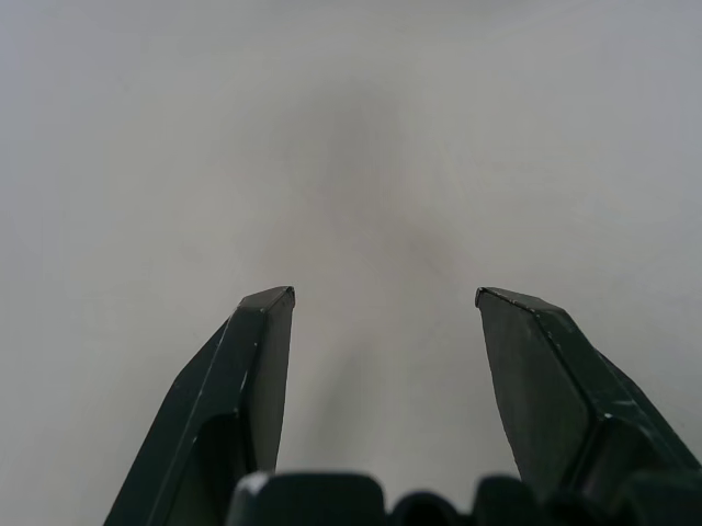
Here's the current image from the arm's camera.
Question: Find the distance between pixel (511, 326) and the camera. I need it in m. Digits only.
Answer: 0.084

Question: What's the depth to pixel (516, 296) (m)? Digits only.
Answer: 0.091

Question: How far apart, point to point, are pixel (377, 219) and pixel (565, 480) (m)? Digits only.
Answer: 0.109

Question: What's the z-distance of pixel (516, 365) from the camera (m)? Digits only.
Answer: 0.081

Question: Pixel (510, 344) or pixel (377, 219): which one is nearer the camera?
Answer: pixel (510, 344)

Question: dist pixel (516, 365) to pixel (510, 344) (m)? Digits only.
Answer: 0.005

Question: distance from pixel (581, 335) to pixel (511, 326) (m)? Digits only.
Answer: 0.016

